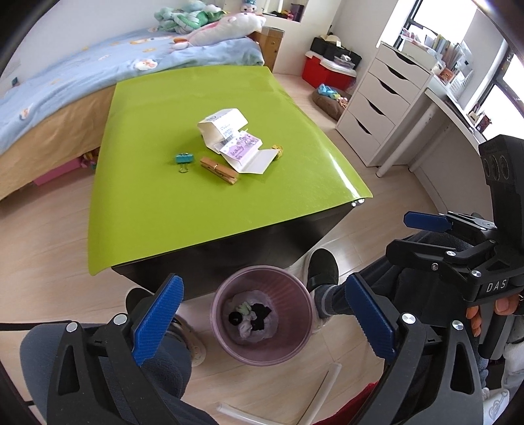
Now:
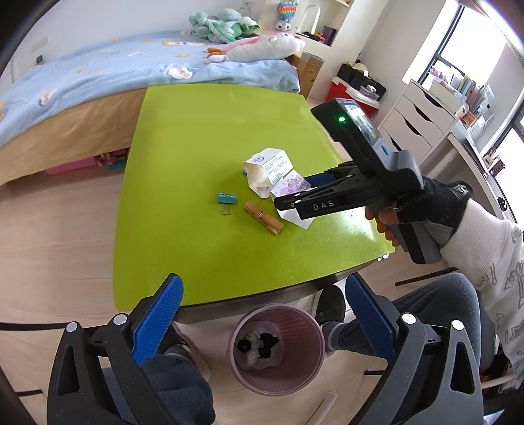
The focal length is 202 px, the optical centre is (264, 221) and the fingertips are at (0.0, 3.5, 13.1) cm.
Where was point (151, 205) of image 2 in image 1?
[118, 178]
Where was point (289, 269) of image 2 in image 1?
[248, 215]
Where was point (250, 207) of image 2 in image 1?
[205, 162]
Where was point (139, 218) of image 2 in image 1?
[107, 191]
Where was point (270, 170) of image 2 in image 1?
[222, 126]
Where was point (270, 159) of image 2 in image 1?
[221, 116]
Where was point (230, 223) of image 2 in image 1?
[188, 179]
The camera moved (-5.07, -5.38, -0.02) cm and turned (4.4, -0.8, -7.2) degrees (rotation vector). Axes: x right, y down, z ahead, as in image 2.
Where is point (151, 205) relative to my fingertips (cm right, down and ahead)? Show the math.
Same point in image 1: (118, 178)
Lens distortion: too large to triangulate
Estimated depth ≈ 24.8 cm
Right of the camera ≈ -15.6 cm
Down from the camera ≈ -2.2 cm
From the fingertips = (right, down, depth) - fingertips = (-15.6, -2.2, 24.8) - (0.0, 3.5, 13.1) = (-15.6, -5.7, 11.7) cm
Between the fingers? no
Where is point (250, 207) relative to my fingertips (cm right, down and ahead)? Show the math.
Same point in image 1: (205, 162)
Lens distortion: too large to triangulate
Estimated depth ≈ 27.7 cm
Right of the camera = (x - centre x) · depth / focal length = (250 - 264) · 27.7 / 202 = -1.9 cm
Down from the camera = (y - centre y) · depth / focal length = (207 - 221) · 27.7 / 202 = -1.9 cm
From the fingertips = (right, down, depth) - fingertips = (-1.9, -1.9, 27.7) - (0.0, 3.5, 13.1) = (-1.9, -5.4, 14.6) cm
Between the fingers? no
